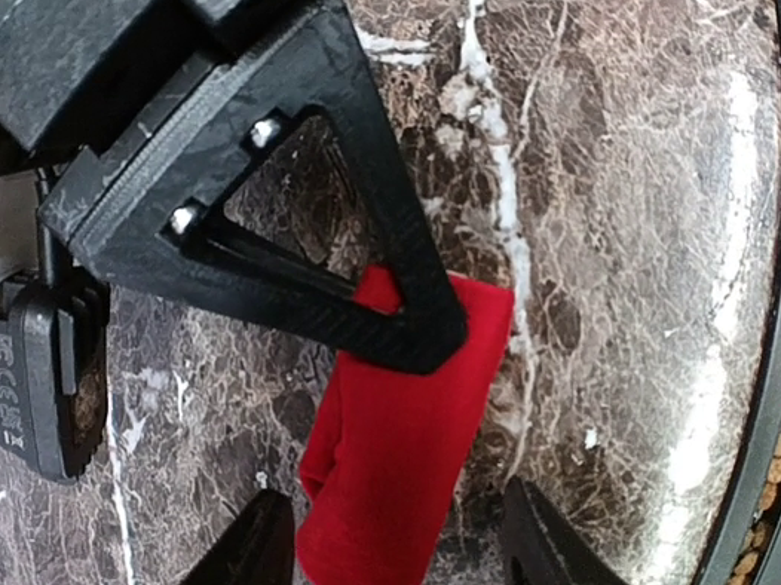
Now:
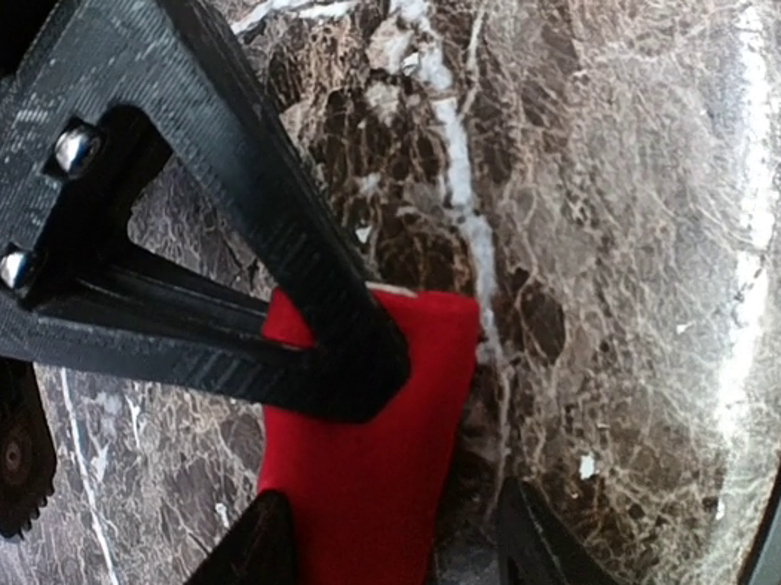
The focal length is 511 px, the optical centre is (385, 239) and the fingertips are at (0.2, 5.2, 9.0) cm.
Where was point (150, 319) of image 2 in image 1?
[274, 277]
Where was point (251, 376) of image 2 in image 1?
[354, 327]
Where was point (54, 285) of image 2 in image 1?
[197, 240]
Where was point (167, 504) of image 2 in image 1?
[203, 473]
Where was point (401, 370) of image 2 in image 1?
[462, 337]
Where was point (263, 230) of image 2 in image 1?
[391, 215]
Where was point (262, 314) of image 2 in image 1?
[350, 287]
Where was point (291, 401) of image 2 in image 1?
[378, 352]
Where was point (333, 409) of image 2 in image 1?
[409, 360]
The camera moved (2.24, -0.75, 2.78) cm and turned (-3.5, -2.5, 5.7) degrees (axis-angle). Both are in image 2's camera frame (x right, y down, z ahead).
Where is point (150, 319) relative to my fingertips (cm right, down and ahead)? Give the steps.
Match in image 1: (274, 277)
Lens distortion: too large to triangulate
Depth ≈ 7.5 cm
Right of the camera ≈ -3.8 cm
Down from the camera ≈ 1.3 cm
Offset = (right, down, depth) − fingertips = (-3.8, 1.3, 7.5) − (0.2, 5.2, 9.0) = (-4.0, -3.9, -1.5) cm
Is that point where the fingertips would close? no
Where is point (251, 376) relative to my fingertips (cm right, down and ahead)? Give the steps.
Match in image 1: (354, 327)
Lens distortion: small
Without the rotation = (354, 327) rotated by (3.5, 2.5, -5.7) degrees = (384, 297)
Parallax in x = 384 − 251 = 133 px
Pixels from centre = 384 − 385 = -1 px
Depth = (focal length × move right − pixels from centre × move ahead) / parallax = (511 × 2.24 − (-1) × 2.78) / 133 = (1144.64 − (-2.78)) / 133 = 1147.42 / 133 = 8.6 cm
Right of the camera ≈ -2.4 cm
Down from the camera ≈ 2.4 cm
Offset = (right, down, depth) − fingertips = (-2.4, 2.4, 8.6) − (0.2, 5.2, 9.0) = (-2.6, -2.8, -0.4) cm
Is that point where the fingertips would close? no
